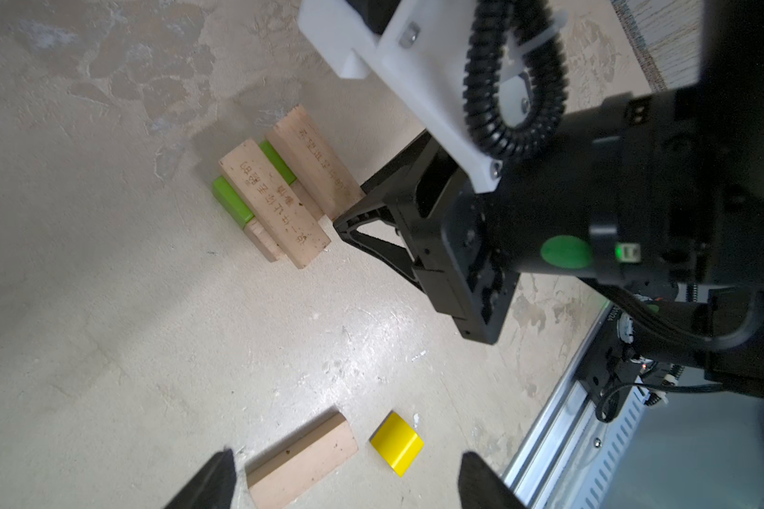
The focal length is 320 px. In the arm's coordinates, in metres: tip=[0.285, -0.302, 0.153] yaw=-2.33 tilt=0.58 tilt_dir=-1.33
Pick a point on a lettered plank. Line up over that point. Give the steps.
Lettered plank: pixel (278, 210)
Spot straight below the gripper: (276, 336)
Error right in the picture ≈ -0.004 m
Error up in the picture ≈ 0.079 m
Picture right, in the arm's axes = (cos(yaw), sin(yaw)) = (cos(-2.33), sin(-2.33)) = (-0.688, -0.725)
Picture up, in the arm's axes = (-sin(yaw), cos(yaw)) = (0.725, -0.688)
Move = error right * picture right + error up * picture up = -0.004 * (-0.688, -0.725) + 0.079 * (0.725, -0.688) = (0.060, -0.051) m
Goal = tip + move = (0.285, -0.302) + (0.060, -0.051) = (0.345, -0.353) m
Length of the move = sqrt(0.060^2 + (-0.051)^2) = 0.079 m
Already lined up (within 0.02 m)? 0.079 >= 0.02, so no
